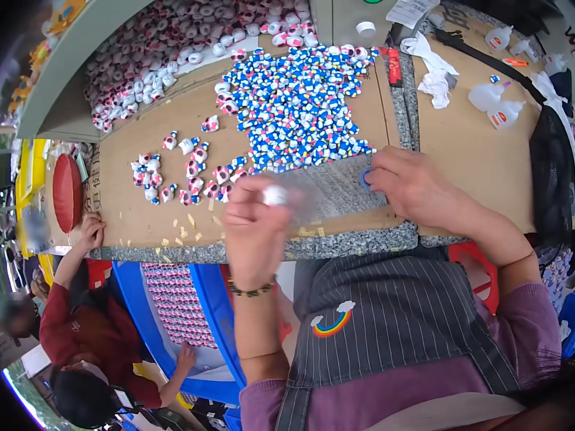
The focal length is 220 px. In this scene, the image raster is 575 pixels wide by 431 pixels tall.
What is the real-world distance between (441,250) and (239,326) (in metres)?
0.421

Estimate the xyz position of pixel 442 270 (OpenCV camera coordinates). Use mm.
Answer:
(193, 70, 221)

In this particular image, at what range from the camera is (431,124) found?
0.885 feet

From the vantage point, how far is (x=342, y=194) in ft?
0.953

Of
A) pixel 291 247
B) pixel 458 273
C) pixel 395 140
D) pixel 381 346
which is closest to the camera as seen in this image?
pixel 381 346

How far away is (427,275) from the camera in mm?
233

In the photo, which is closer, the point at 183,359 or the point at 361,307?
the point at 361,307

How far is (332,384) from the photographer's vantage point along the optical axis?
17.8cm

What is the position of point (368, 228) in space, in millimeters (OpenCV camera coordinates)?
(120, 20, 315)

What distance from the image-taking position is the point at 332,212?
0.294 m

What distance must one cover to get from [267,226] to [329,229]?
133 millimetres

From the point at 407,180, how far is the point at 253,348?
0.330 meters

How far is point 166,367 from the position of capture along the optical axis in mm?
676

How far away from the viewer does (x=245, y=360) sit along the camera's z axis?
1.050 ft

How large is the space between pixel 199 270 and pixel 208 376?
523 mm

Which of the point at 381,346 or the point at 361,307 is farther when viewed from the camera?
the point at 361,307

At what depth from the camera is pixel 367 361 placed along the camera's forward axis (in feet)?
0.577

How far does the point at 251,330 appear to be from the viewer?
299 millimetres

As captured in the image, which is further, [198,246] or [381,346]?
[198,246]

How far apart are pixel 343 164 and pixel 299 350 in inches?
9.95

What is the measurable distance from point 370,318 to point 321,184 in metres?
0.182

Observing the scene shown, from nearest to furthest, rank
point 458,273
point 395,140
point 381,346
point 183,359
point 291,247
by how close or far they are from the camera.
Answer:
point 381,346 → point 458,273 → point 395,140 → point 291,247 → point 183,359

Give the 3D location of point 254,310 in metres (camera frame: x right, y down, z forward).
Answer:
(-0.047, 0.131, 0.284)
